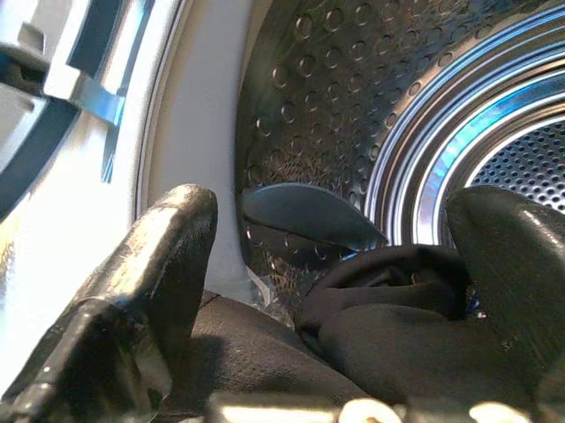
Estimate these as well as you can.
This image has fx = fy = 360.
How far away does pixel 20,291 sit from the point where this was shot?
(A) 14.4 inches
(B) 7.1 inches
(B)
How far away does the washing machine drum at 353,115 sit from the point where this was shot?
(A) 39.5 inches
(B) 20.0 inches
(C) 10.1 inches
(B)
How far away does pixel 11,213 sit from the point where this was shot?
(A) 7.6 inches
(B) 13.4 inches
(A)
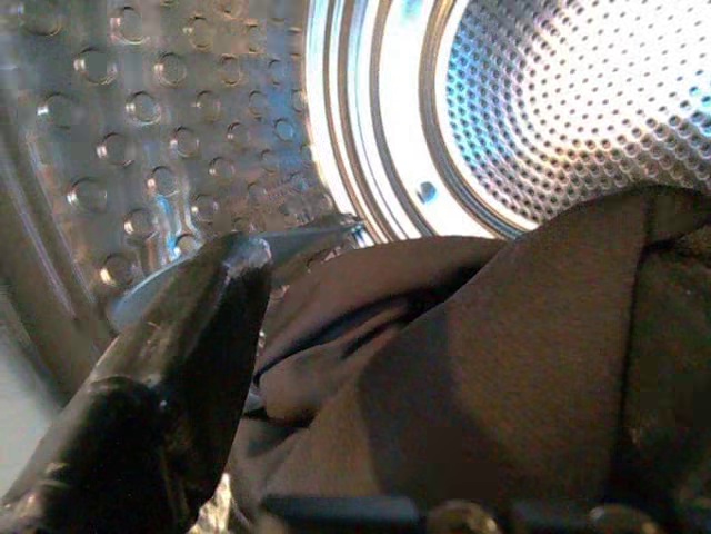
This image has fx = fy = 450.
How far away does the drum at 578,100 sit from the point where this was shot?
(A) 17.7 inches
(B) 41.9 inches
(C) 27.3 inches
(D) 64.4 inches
(A)
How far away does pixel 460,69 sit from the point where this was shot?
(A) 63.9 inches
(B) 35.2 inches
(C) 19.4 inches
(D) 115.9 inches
(C)
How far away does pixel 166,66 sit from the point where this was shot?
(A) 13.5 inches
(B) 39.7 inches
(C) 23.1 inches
(A)
